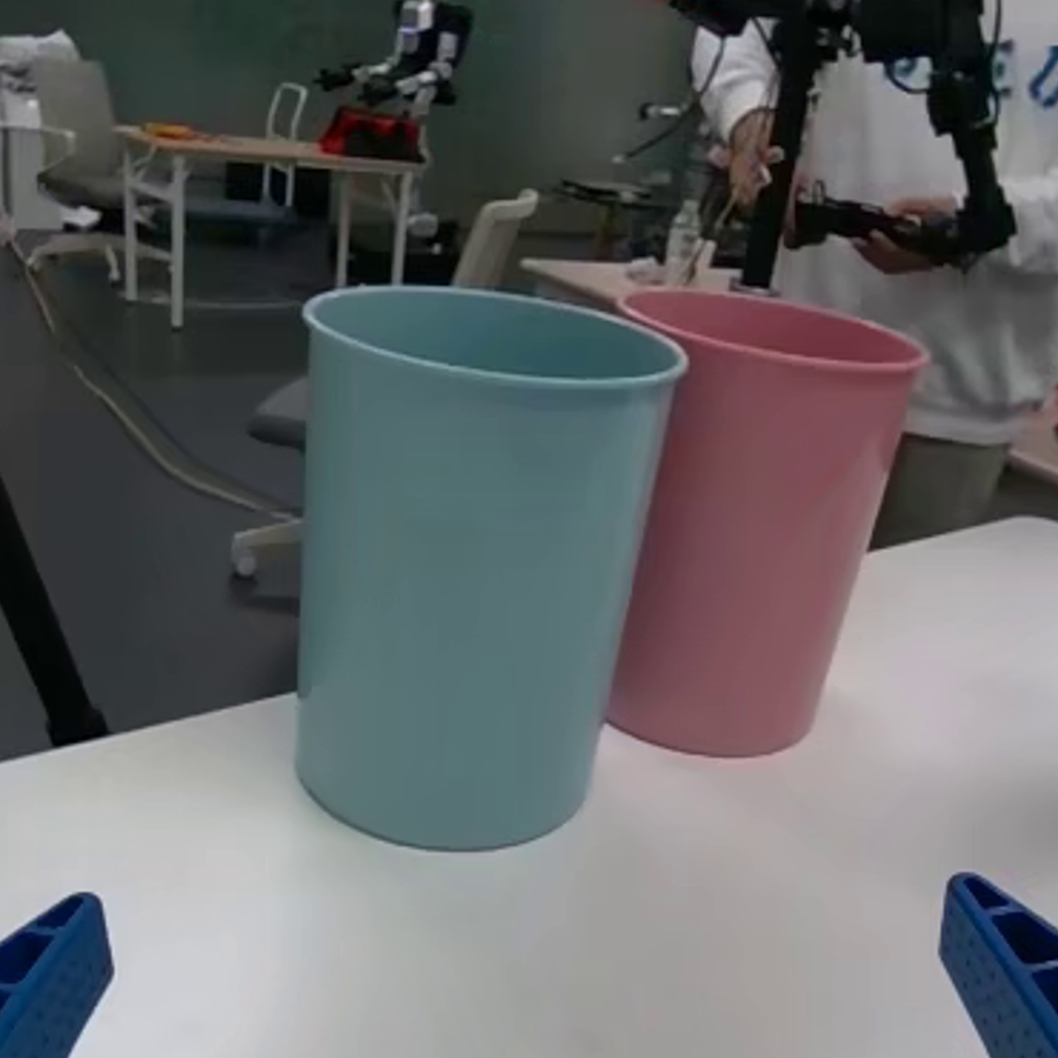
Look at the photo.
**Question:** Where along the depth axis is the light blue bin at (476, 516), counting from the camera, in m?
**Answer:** Around 0.388 m.

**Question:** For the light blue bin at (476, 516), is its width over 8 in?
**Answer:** No.

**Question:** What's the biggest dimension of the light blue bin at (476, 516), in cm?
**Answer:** Around 24.1 cm.

